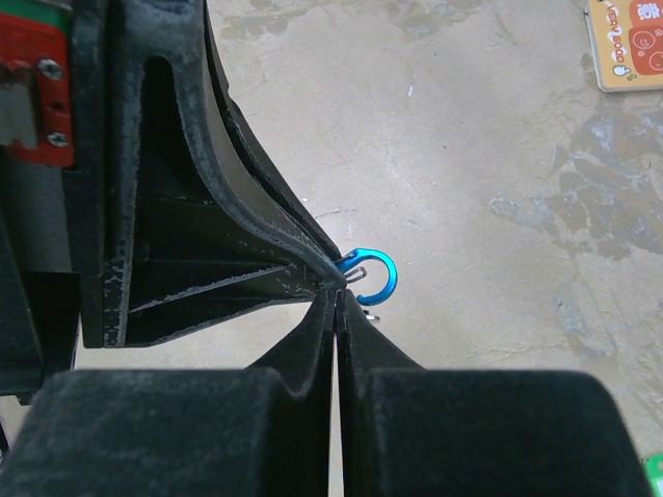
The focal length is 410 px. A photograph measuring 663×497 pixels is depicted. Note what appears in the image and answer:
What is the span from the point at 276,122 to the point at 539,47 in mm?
208

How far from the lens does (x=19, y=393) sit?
0.300 ft

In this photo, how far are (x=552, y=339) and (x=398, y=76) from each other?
0.218 m

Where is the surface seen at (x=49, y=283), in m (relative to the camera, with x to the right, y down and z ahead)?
(-0.071, 0.009, 0.103)

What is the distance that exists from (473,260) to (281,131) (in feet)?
0.563

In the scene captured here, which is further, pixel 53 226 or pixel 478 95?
pixel 478 95

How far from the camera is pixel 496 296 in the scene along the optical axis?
26.1 centimetres

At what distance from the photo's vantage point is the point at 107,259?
0.084 m

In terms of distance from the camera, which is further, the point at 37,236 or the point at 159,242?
the point at 159,242

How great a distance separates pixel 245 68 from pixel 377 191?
15.6 centimetres

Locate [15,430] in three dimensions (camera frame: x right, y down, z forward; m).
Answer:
(-0.217, 0.125, 0.279)

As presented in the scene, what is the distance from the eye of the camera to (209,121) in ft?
0.220

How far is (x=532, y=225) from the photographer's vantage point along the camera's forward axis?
27.1 centimetres

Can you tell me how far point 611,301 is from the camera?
0.251m

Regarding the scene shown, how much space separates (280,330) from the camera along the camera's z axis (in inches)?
10.81

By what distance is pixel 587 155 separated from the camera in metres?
0.278

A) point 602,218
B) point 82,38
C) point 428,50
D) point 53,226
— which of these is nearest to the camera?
point 82,38

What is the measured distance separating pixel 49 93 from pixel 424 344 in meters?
0.244

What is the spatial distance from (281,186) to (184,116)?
65 mm

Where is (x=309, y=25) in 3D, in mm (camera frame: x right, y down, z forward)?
(-19, -186, 340)

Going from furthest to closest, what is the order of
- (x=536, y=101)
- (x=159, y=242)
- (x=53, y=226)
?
(x=536, y=101) > (x=159, y=242) > (x=53, y=226)

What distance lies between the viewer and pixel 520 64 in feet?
0.998

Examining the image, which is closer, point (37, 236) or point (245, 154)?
point (37, 236)
